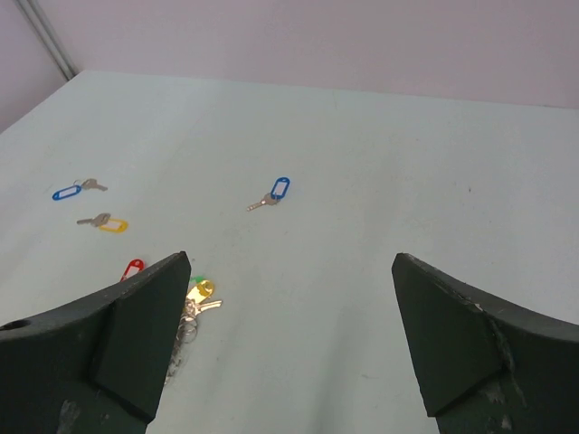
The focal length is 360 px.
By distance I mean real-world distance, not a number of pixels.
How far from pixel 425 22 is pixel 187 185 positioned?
18.64 inches

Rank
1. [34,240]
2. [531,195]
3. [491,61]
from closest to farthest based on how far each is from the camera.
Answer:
1. [531,195]
2. [34,240]
3. [491,61]

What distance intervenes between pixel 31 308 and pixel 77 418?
0.499 m

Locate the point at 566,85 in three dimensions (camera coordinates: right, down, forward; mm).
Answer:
(453, -222, 580)

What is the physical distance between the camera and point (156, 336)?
0.373 feet

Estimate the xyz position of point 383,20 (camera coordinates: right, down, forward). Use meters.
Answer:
(0.151, -0.335, 0.590)

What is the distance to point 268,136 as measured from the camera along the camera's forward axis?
641mm

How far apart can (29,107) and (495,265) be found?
39.79 inches

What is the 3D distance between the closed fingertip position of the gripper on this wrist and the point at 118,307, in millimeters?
74

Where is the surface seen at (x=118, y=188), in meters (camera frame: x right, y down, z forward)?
(-0.297, -0.052, 0.596)

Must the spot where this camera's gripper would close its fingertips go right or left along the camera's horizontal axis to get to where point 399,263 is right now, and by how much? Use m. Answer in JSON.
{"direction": "right", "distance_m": 0.045}

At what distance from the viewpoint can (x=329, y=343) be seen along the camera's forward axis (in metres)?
0.397

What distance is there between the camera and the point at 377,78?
0.671 metres

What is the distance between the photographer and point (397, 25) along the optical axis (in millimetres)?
589

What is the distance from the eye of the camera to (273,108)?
69.2 cm

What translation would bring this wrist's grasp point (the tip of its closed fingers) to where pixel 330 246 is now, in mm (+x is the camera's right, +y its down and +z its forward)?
(51, 20, 329)

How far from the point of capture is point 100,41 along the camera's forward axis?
805 millimetres

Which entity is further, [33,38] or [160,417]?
[33,38]

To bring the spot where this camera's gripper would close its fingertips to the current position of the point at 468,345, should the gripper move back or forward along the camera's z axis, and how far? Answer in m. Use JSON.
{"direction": "back", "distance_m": 0.063}

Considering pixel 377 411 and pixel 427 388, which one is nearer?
pixel 427 388

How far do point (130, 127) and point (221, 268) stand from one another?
412mm

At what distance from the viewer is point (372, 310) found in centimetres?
41.6

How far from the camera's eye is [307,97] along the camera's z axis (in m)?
0.705

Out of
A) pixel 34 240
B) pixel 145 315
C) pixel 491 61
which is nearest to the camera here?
pixel 145 315

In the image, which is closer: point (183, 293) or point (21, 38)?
point (183, 293)

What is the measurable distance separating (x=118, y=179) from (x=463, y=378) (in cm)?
63.6

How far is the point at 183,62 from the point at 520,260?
0.747 metres
